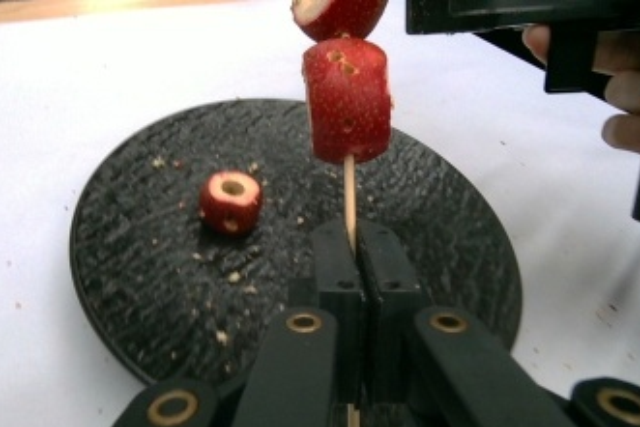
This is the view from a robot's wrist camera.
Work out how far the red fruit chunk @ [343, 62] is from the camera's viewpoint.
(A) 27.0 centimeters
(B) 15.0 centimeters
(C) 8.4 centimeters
C
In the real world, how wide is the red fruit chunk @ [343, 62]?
1.7 centimeters
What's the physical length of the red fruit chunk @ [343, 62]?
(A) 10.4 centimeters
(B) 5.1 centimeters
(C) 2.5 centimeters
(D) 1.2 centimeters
C
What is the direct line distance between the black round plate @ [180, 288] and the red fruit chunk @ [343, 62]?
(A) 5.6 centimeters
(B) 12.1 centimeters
B
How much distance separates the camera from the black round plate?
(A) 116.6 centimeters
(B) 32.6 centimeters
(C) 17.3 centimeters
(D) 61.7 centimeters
C
